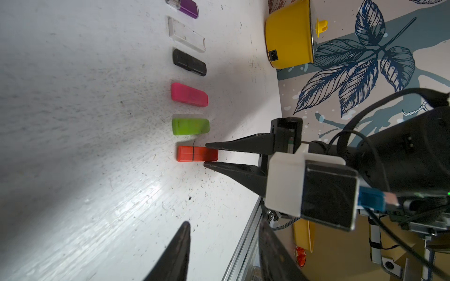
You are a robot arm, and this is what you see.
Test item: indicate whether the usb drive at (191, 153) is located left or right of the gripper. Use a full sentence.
In this image, the usb drive at (191, 153) sits on the gripper's left.
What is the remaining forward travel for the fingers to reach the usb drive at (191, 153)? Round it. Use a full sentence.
The forward offset of the usb drive at (191, 153) from the gripper's fingertips along the tool axis is 0.09 meters.
